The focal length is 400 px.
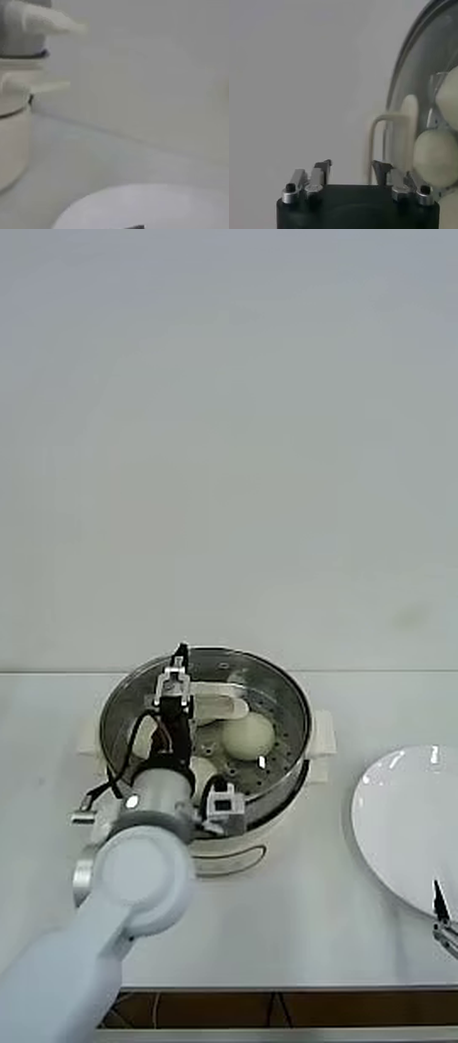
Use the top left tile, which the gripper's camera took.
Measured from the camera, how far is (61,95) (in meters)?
0.764

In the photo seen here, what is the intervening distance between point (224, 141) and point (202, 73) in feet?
0.416

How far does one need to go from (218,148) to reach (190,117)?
7.4 cm

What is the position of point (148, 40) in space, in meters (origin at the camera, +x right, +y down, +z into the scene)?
(0.061, -0.128, 0.707)

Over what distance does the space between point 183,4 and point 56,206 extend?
41.0cm

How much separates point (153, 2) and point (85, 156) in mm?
290

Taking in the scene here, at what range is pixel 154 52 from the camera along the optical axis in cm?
70.5

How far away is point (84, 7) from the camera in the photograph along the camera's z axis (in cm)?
73.8

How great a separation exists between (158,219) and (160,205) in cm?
2.4

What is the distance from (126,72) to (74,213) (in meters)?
0.376

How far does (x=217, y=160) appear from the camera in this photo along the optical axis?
2.294ft

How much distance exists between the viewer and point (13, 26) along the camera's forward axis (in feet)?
1.226

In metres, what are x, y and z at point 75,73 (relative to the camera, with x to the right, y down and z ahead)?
(-0.064, -0.072, 0.750)

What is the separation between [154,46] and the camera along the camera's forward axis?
27.72 inches

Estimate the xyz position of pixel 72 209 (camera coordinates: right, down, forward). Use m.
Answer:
(-0.039, 0.091, 0.397)

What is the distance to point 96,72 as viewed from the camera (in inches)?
29.10

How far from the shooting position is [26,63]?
1.321 ft

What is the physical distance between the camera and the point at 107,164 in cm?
59.7
